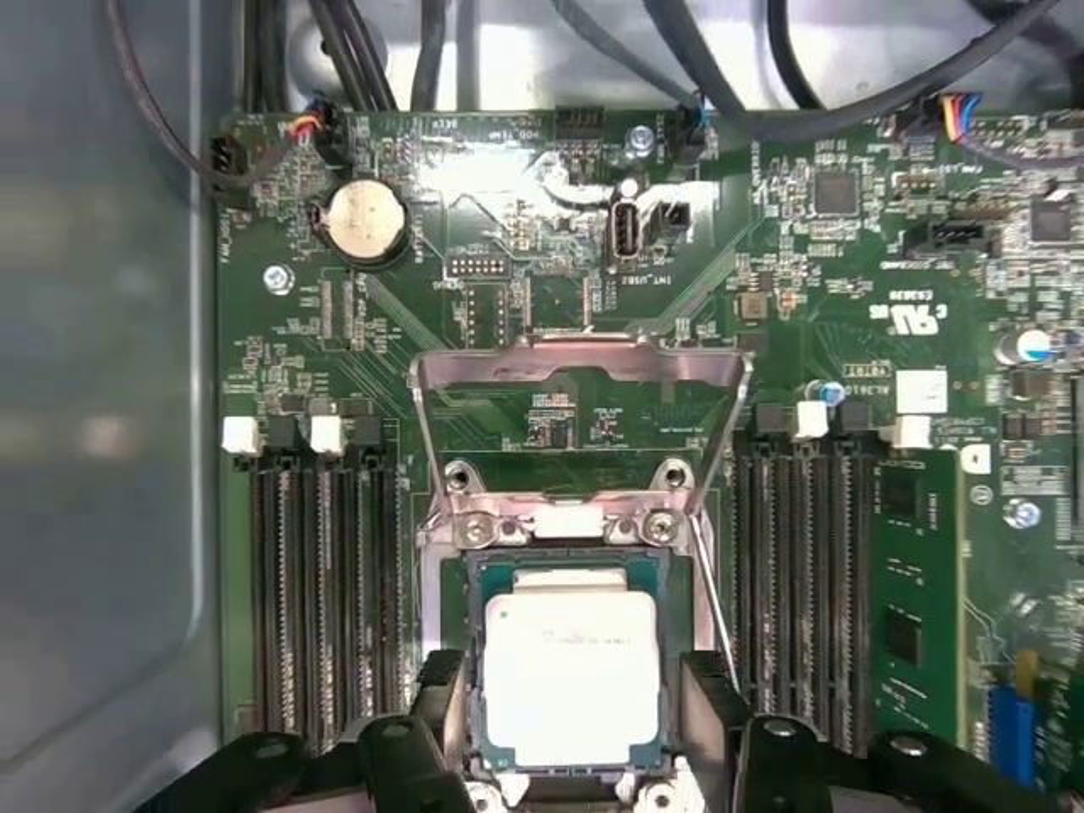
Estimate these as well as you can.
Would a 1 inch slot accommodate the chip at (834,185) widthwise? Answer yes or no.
Yes.
